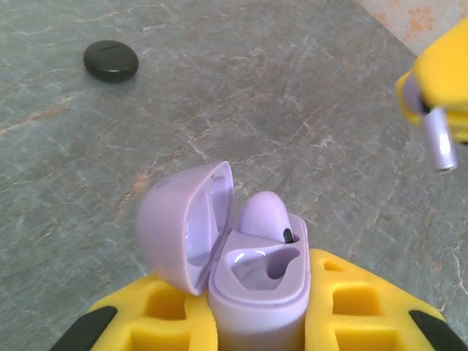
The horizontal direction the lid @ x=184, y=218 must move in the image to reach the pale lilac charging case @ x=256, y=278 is right.
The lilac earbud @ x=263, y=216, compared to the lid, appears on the right side in the image.
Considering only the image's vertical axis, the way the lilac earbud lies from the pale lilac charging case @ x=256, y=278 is up.
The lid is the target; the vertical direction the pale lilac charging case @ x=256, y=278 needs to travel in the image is up.
